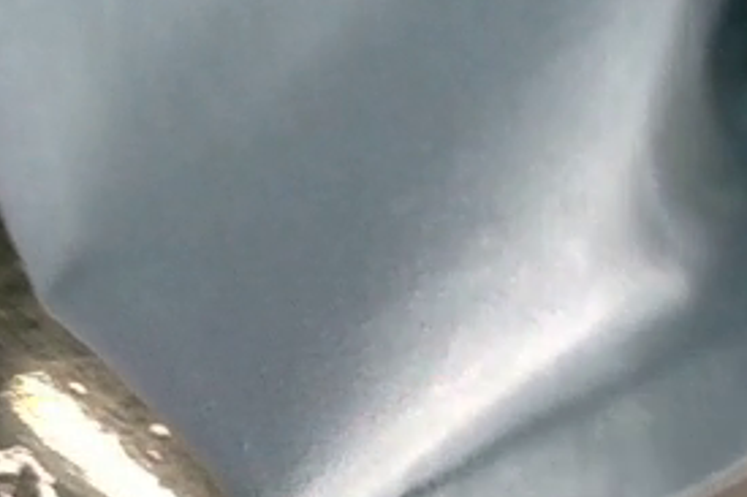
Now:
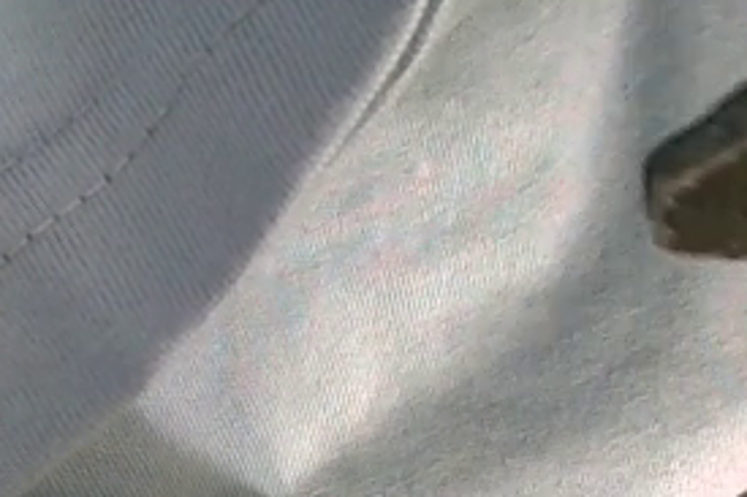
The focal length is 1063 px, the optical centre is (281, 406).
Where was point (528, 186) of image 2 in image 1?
out of view
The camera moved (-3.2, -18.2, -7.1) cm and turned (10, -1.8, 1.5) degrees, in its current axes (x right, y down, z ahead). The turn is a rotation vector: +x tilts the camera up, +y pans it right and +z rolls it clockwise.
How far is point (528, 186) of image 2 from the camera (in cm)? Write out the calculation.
Same point in image 1: out of view, so can't triangulate
Depth by eye ≈ 13.3 cm
